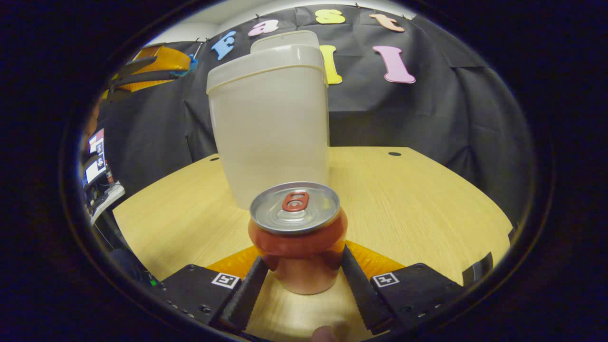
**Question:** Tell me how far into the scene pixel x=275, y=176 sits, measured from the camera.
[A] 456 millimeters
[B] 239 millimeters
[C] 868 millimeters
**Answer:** [B] 239 millimeters

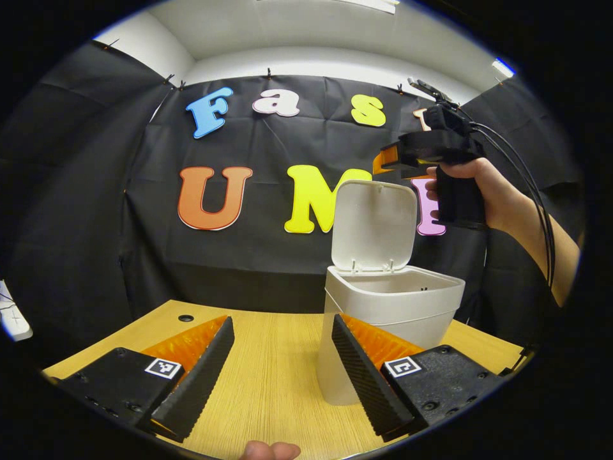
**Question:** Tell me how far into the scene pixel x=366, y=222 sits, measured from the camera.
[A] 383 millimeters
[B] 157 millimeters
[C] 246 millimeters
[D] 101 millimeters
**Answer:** [A] 383 millimeters

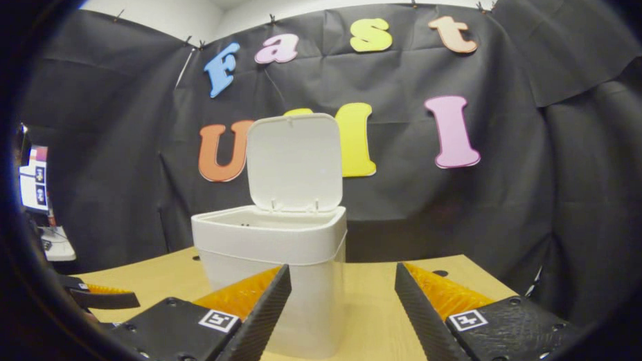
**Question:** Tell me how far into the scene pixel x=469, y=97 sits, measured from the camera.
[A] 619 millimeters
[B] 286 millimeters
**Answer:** [A] 619 millimeters

